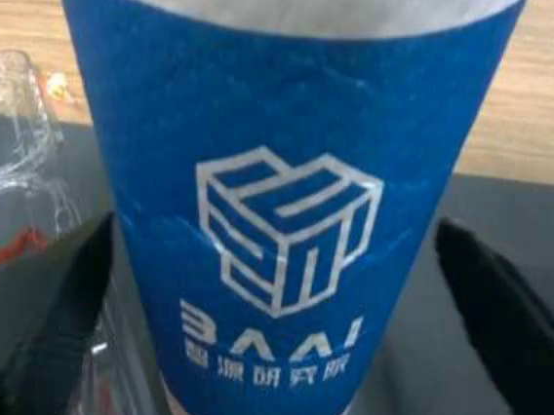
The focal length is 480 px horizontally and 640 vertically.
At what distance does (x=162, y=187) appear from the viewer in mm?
68

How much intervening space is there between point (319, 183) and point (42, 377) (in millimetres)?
57

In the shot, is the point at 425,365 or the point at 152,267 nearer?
the point at 152,267

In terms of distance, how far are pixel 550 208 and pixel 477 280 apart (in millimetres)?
101

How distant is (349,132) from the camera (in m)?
0.058

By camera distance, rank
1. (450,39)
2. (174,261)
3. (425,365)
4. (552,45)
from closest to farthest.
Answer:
1. (450,39)
2. (174,261)
3. (425,365)
4. (552,45)

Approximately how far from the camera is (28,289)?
89 mm

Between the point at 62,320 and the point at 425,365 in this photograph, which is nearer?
the point at 62,320

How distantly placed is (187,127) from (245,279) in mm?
23

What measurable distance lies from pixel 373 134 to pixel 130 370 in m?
0.099

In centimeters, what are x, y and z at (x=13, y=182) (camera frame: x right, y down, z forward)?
(-8.5, -0.6, 14.5)

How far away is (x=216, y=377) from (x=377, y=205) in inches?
1.81

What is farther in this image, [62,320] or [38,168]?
[38,168]

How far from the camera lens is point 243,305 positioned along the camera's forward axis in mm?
78

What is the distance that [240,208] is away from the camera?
65 mm

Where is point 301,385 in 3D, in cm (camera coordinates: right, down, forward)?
(0.5, 2.7, 9.4)

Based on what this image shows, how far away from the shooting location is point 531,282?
0.103 metres

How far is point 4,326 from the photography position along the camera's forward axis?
80mm

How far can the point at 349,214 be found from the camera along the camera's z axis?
0.066 m

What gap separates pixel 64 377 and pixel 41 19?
22.6cm

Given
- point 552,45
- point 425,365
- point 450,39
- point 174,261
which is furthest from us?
point 552,45

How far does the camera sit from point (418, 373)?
0.142m

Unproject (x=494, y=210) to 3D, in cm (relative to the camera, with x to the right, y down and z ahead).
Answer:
(8.3, 0.1, 19.1)
